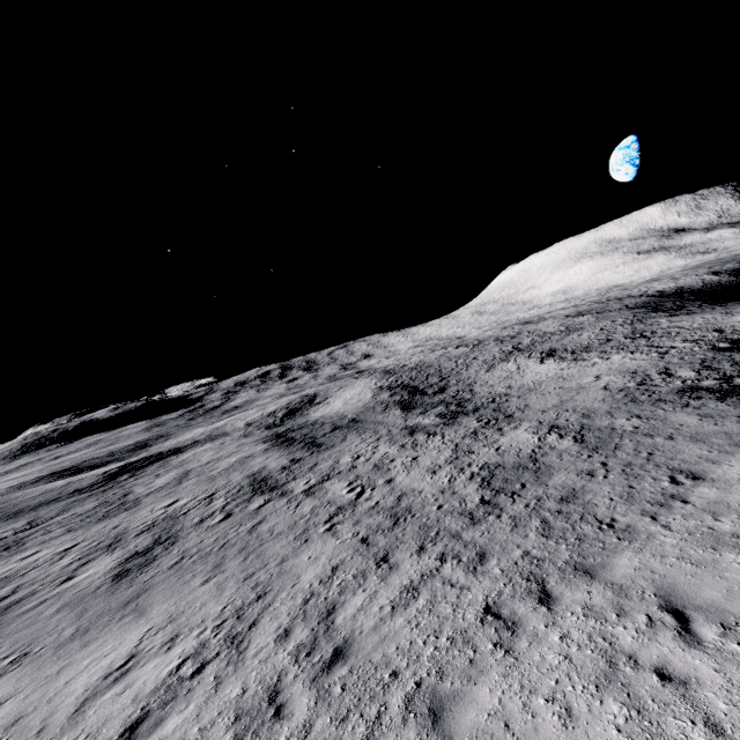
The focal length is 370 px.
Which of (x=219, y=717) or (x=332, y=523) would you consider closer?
(x=219, y=717)

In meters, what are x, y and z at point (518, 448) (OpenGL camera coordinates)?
(7.17, -3.77, -17.86)

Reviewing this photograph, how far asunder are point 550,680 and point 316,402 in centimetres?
5685

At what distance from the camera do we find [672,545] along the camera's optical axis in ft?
24.6

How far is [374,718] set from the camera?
5539 millimetres

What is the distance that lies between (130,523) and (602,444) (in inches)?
1069

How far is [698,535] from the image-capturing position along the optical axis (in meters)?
7.55

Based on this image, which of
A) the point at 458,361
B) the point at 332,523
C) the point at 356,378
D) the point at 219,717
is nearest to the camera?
the point at 219,717

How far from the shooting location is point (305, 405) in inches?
2418

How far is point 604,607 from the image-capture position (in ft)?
20.8

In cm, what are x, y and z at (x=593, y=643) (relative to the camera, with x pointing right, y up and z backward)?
(341, -416, -563)

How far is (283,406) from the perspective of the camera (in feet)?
215

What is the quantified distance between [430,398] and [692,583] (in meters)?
35.3

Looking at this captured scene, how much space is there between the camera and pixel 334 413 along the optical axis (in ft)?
156

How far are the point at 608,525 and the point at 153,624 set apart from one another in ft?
42.4

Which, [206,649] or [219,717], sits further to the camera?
[206,649]

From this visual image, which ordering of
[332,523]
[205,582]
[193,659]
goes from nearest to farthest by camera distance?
1. [193,659]
2. [205,582]
3. [332,523]

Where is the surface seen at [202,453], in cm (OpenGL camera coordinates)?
(-1887, -947, -4178)

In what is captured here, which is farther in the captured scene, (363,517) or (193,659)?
(363,517)

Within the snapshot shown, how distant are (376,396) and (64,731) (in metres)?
43.6

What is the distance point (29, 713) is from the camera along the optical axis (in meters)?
8.46

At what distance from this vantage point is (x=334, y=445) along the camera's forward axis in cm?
2995

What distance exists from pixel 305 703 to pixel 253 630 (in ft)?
11.0
